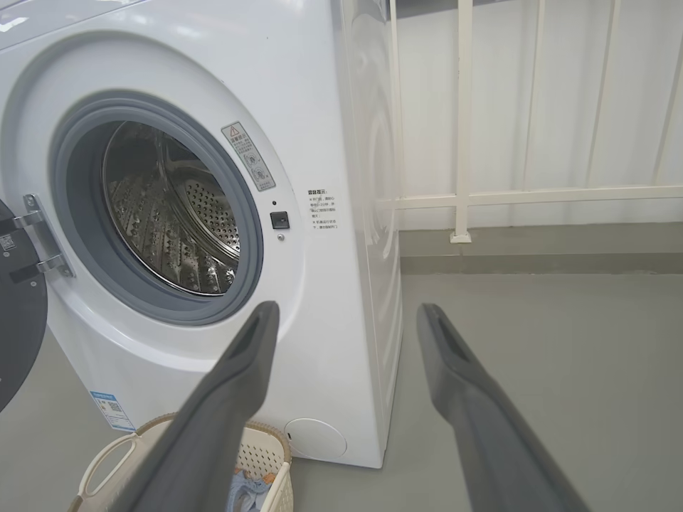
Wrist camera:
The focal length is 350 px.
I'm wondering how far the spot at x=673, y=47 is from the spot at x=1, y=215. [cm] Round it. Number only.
146
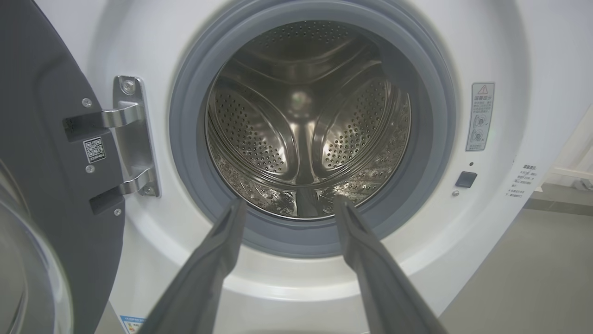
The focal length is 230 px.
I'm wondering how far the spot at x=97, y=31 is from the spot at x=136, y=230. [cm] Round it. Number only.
22
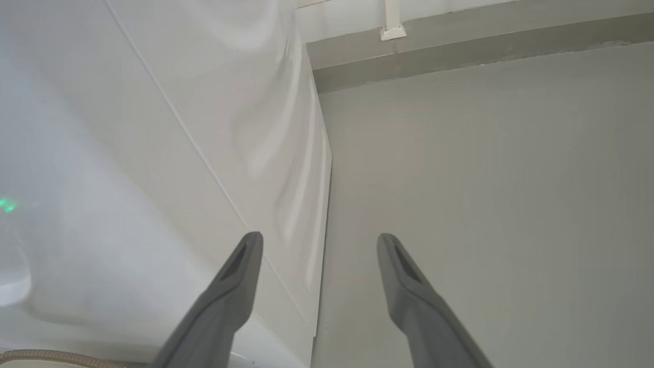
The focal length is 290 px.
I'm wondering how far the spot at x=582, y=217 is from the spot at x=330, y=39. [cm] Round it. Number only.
69
